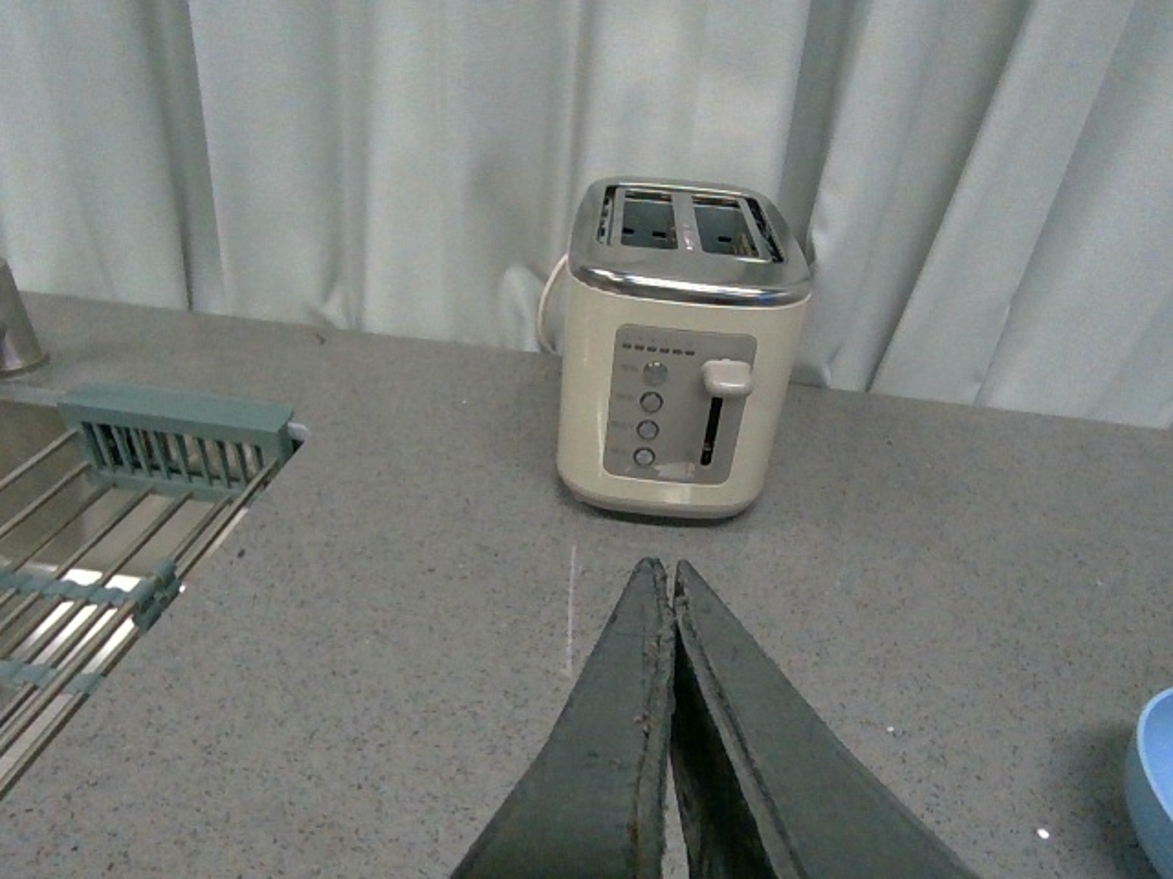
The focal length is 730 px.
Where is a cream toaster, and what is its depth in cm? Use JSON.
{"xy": [686, 288], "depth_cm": 42.0}
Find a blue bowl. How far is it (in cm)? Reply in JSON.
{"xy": [1142, 773], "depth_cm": 32.0}
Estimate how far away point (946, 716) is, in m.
0.398
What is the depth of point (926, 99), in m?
0.572
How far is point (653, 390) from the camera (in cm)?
45.3
